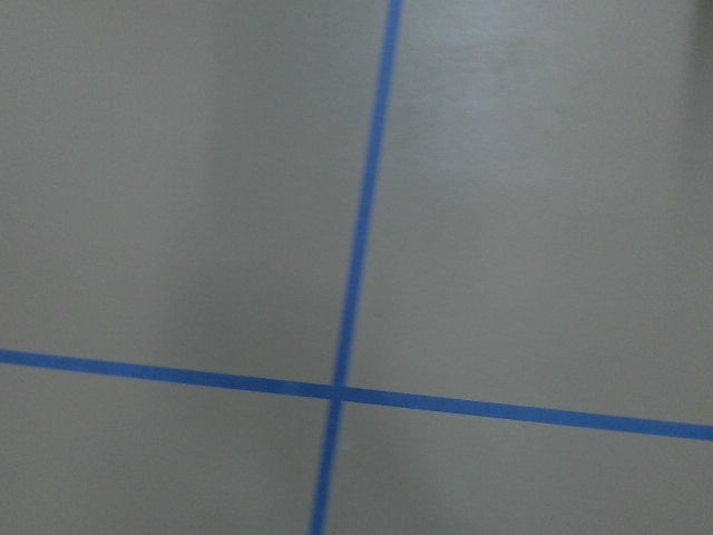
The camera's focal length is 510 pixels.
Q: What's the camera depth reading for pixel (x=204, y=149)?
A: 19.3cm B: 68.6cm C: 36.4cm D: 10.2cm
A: C
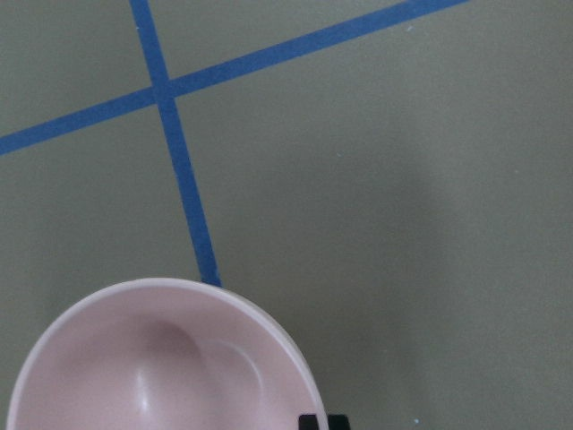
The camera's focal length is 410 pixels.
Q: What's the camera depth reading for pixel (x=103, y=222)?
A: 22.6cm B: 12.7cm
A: A
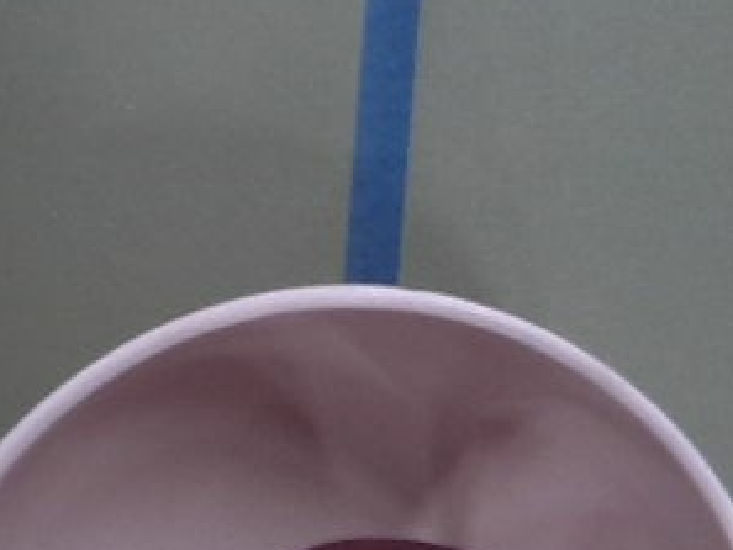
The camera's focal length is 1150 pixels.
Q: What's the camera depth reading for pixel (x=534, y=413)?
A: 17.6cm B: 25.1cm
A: A
